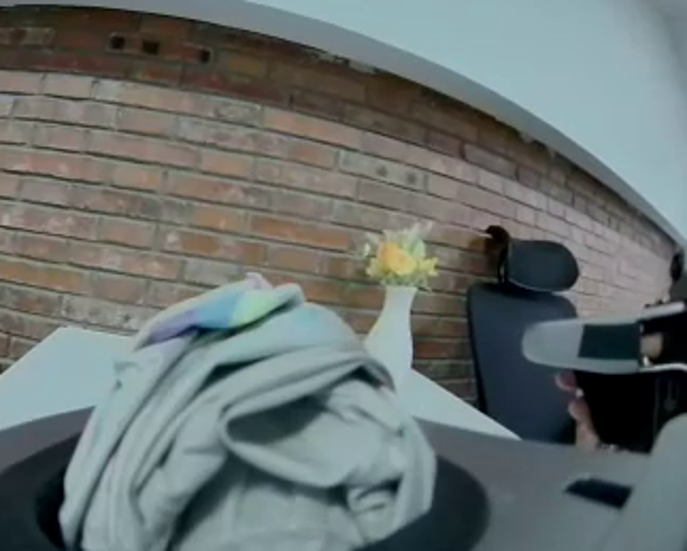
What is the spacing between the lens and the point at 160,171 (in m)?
0.56

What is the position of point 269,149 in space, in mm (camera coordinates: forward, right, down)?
(652, -149, -271)

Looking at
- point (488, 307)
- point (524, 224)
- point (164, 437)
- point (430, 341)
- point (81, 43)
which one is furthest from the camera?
point (524, 224)

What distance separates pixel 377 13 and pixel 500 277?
0.72m

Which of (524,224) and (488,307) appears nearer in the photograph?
(488,307)

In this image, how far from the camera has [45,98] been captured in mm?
417

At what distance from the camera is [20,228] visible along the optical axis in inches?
17.07

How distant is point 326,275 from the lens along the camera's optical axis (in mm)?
749

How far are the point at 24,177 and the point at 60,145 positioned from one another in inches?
4.23

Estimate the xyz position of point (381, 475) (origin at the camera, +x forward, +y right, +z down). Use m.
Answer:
(0.081, 0.012, 0.051)

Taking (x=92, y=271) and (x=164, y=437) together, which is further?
(x=92, y=271)

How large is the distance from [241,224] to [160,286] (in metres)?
0.22

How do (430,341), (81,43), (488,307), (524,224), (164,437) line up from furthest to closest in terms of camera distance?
(524,224) > (430,341) > (488,307) > (81,43) > (164,437)

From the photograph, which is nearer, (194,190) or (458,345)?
(194,190)

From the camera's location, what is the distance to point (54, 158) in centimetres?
44.8

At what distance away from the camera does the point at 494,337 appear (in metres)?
0.78

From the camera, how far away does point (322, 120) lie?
698mm

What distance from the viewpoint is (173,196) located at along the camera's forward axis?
0.57 metres

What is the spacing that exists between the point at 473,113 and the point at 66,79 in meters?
1.06

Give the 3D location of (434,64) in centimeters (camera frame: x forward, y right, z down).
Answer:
(66.5, 23.1, -45.6)

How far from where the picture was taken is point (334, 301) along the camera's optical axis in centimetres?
76.8

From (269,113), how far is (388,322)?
50.6cm

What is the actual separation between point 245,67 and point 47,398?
2.409ft
